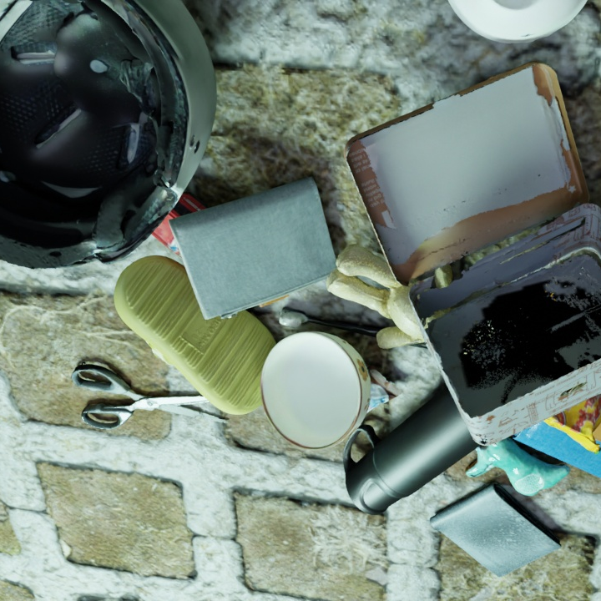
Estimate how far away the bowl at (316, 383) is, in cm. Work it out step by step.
Edges: (315, 331), (315, 448)
Real size across the view ≈ 11.5 cm
Apparent size = 448 - 331 = 117 px
Focal length ≈ 770 px
Distance = focal length * real size / apparent size = 770 * 11.5 / 117 = 75.7 cm
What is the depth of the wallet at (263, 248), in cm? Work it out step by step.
Edges: (186, 271), (327, 224)
Real size across the view ≈ 13.3 cm
Apparent size = sqrt((327 - 186)^2 + (271 - 224)^2) = 149 px
Distance = focal length * real size / apparent size = 770 * 13.3 / 149 = 68.7 cm
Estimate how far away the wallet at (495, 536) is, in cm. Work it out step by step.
Edges: (430, 519), (559, 547)
Real size across the view ≈ 15.0 cm
Apparent size = sqrt((559 - 430)^2 + (547 - 519)^2) = 132 px
Distance = focal length * real size / apparent size = 770 * 15.0 / 132 = 87.5 cm
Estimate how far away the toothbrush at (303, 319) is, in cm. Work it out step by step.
Edges: (277, 316), (426, 347)
Real size across the view ≈ 14.9 cm
Apparent size = sqrt((426 - 277)^2 + (347 - 316)^2) = 152 px
Distance = focal length * real size / apparent size = 770 * 14.9 / 152 = 75.5 cm
